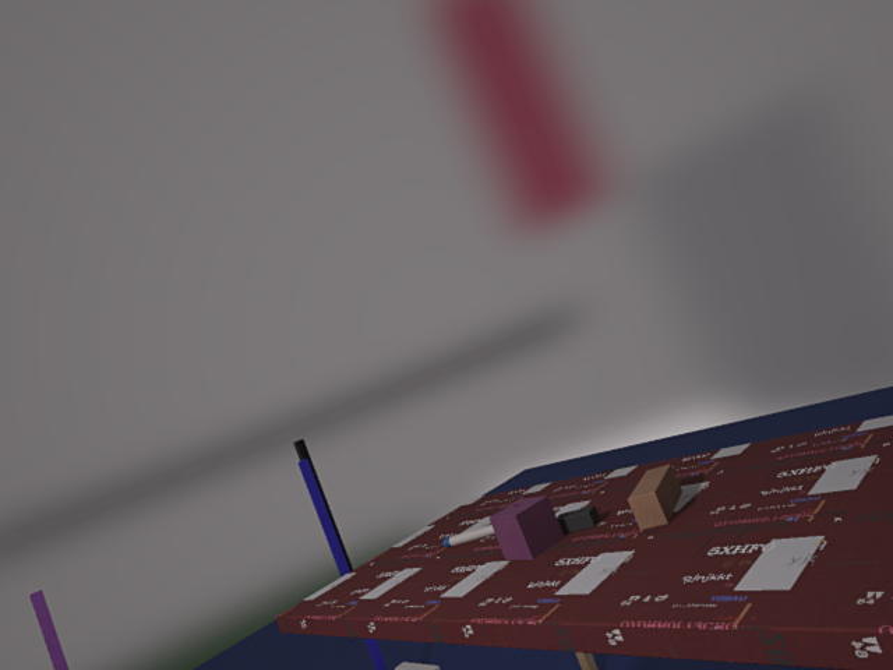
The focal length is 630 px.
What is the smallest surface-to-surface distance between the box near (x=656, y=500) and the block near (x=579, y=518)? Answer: ~7.7 centimeters
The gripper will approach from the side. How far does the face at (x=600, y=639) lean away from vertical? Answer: ~0 deg
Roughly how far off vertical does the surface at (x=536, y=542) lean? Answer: ~0 deg
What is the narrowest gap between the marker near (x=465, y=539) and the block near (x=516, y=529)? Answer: ~11.3 centimeters
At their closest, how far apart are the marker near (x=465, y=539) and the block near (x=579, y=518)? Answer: ~13.6 centimeters
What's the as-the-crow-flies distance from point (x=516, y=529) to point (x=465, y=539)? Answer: ~23.3 centimeters
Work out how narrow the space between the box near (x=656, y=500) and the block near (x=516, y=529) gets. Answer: ~11.8 centimeters
